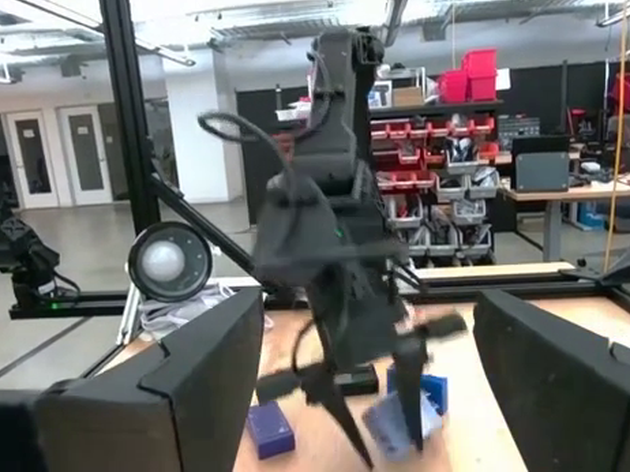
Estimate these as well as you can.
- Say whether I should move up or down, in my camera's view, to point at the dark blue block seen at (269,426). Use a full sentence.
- In the gripper's camera frame, the direction toward the dark blue block seen at (269,426) is down.
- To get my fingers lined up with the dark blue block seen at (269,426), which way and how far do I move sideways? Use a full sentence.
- Measured left/right from the fingertips, the dark blue block seen at (269,426) sits 0.062 meters left.
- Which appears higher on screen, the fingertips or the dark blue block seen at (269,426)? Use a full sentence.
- The fingertips are higher in the image.
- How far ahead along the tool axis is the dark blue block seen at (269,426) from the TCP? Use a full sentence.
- The approach-axis offset between the TCP and the dark blue block seen at (269,426) is 0.225 meters.
